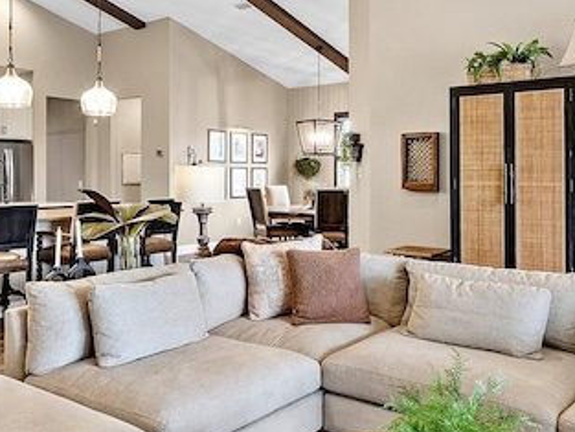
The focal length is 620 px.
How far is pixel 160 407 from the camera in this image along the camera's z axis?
2.28 m

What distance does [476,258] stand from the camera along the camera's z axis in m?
4.85

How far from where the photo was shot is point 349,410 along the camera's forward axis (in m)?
2.95

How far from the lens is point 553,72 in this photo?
5.03 m

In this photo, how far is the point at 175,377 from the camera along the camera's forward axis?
2531 mm

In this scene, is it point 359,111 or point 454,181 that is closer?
point 454,181

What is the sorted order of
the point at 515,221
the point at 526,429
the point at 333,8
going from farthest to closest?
the point at 333,8, the point at 515,221, the point at 526,429

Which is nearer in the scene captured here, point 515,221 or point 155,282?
point 155,282

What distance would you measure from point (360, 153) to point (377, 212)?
23.7 inches

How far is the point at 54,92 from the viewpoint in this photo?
9.19 meters

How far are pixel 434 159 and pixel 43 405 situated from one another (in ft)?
13.9

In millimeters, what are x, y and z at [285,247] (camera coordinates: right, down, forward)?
(-20, 180, 3766)

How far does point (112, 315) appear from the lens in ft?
8.78

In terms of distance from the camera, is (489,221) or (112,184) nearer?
(489,221)

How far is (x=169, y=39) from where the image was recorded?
907cm

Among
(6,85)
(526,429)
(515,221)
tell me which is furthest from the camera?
(6,85)

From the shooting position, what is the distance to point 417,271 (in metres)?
3.53

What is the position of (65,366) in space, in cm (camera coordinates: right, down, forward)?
(-96, 64, 267)

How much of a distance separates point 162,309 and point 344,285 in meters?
1.09

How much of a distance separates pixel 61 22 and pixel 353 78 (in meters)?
5.37

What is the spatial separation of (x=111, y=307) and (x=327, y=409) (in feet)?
3.68

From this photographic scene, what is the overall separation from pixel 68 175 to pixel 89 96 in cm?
471

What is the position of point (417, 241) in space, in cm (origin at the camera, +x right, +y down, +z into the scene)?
(116, 22, 580)
